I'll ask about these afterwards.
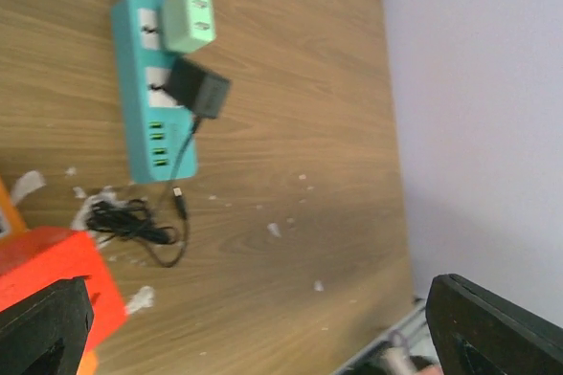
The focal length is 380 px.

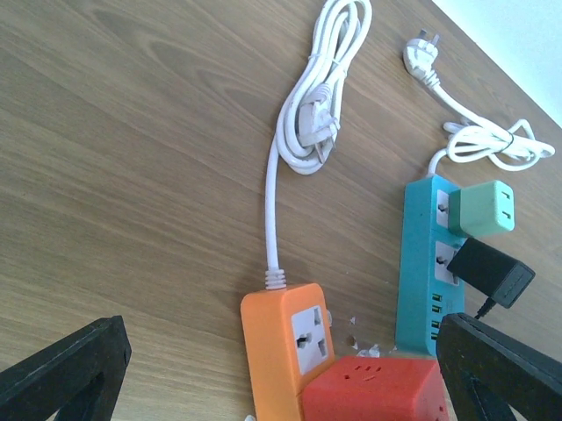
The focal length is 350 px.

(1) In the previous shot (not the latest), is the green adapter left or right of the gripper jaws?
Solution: Left.
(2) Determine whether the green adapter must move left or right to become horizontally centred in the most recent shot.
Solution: Left.
